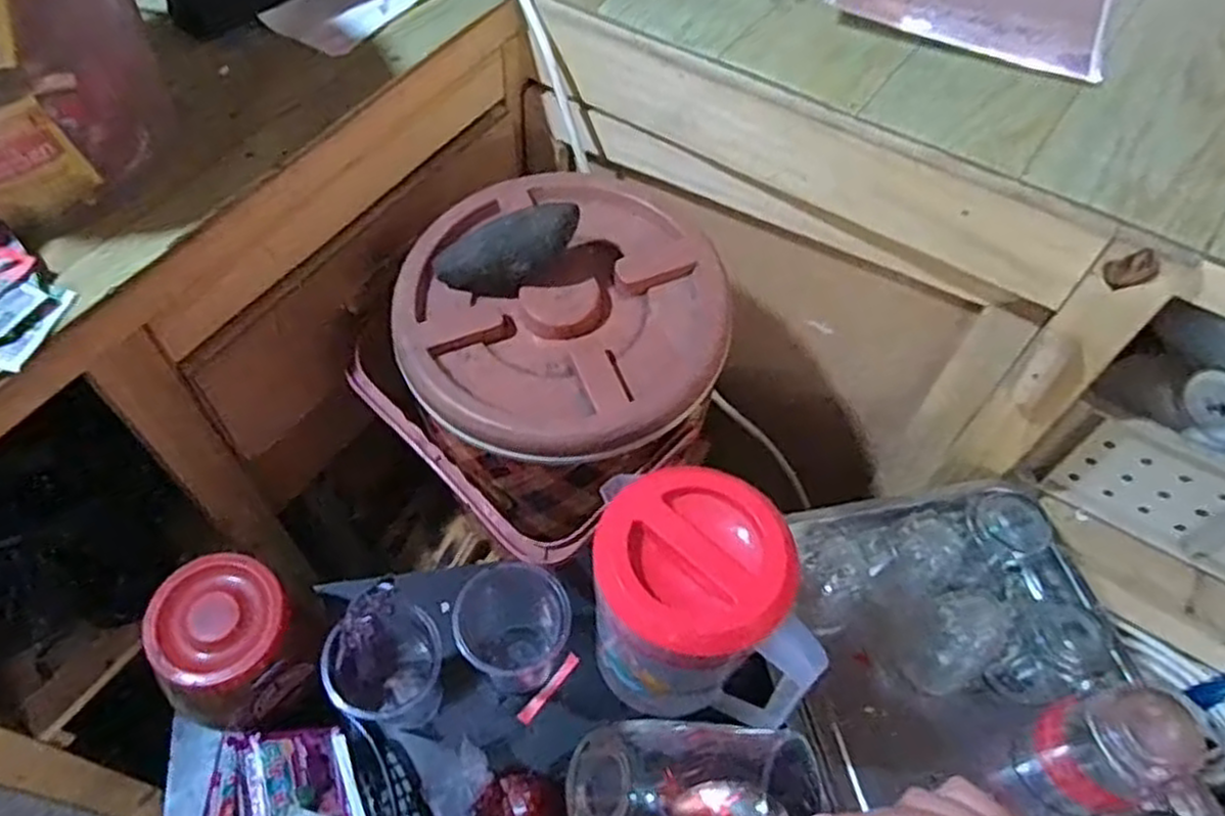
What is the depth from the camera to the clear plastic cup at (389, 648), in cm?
62.8
